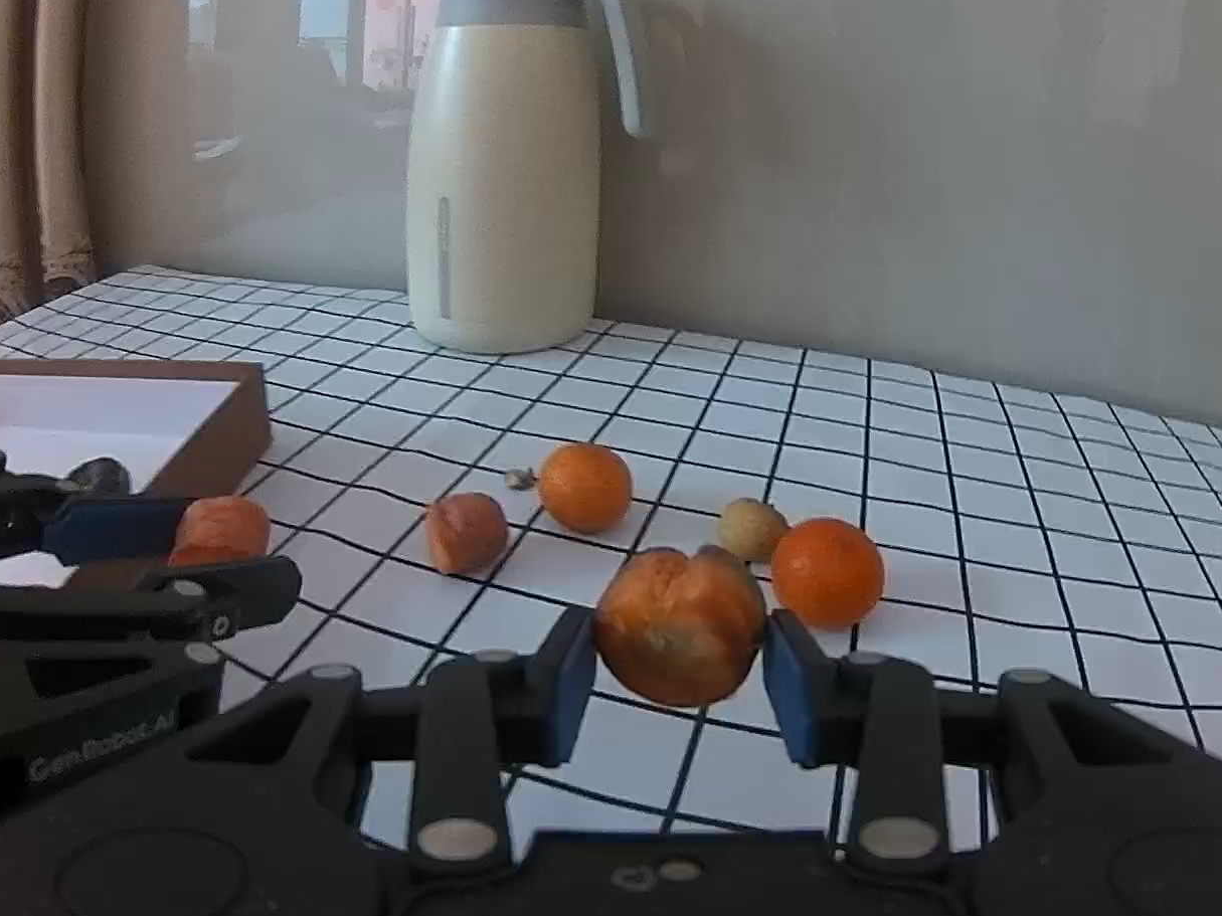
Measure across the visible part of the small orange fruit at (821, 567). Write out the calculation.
Real span ≈ 4.2 cm
Edges: (787, 533), (867, 612)
Span in the image = √((867 − 787)² + (612 − 533)²) = 112 px
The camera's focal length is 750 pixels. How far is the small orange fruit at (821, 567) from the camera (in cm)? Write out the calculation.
Depth = focal length × real span ÷ span in the image = 750 × 4.2 ÷ 112 = 28.1 cm
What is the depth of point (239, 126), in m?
0.581
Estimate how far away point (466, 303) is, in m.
0.463
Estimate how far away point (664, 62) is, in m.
0.487
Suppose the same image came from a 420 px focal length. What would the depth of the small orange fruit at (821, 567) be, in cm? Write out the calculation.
Depth = focal length × real span ÷ span in the image = 420 × 4.2 ÷ 112 = 15.8 cm
